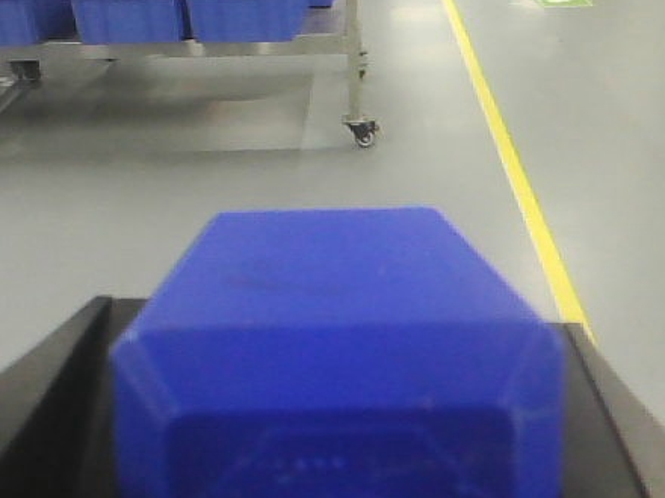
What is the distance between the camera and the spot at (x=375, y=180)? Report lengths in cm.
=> 223 cm
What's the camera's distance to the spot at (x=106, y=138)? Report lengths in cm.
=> 256 cm
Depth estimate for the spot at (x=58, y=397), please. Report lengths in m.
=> 0.09 m
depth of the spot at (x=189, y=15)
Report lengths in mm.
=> 2246 mm
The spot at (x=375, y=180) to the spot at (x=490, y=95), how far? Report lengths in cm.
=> 75 cm
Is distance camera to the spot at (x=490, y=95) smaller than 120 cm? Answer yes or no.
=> No
